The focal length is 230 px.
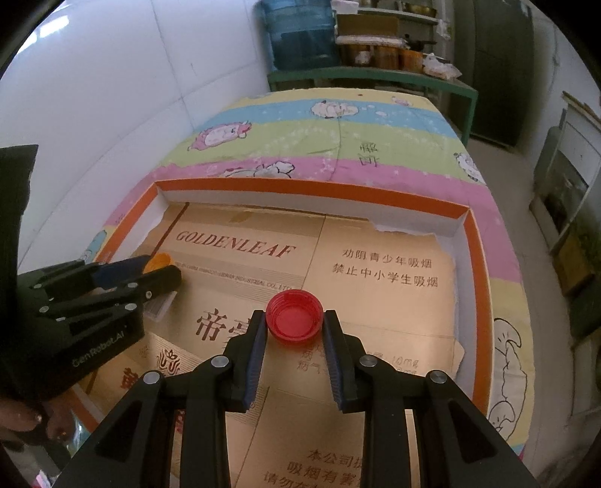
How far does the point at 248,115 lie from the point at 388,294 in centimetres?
41.4

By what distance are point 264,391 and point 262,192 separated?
14.7cm

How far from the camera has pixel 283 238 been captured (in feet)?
0.574

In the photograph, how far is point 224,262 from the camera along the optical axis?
0.168 metres

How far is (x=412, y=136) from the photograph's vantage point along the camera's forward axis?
0.266m

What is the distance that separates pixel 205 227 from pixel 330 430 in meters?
0.184

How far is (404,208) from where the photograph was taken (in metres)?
0.154

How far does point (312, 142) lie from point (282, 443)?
30.2 cm

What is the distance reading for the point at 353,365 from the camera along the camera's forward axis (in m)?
0.077

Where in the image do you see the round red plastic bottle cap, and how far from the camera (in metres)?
[294, 317], 0.121 metres

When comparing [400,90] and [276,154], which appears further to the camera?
[400,90]

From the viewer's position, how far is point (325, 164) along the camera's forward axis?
23.3 centimetres

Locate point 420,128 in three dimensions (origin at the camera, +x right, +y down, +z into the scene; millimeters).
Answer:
(192, -199, 282)

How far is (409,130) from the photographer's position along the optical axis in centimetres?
27.7

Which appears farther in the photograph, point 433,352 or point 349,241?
point 349,241

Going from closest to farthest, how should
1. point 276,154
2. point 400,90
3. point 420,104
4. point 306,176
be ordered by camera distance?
point 306,176
point 276,154
point 420,104
point 400,90

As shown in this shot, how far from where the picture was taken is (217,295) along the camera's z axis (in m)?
0.149

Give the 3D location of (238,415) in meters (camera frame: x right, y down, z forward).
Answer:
(-0.033, 0.089, 0.105)
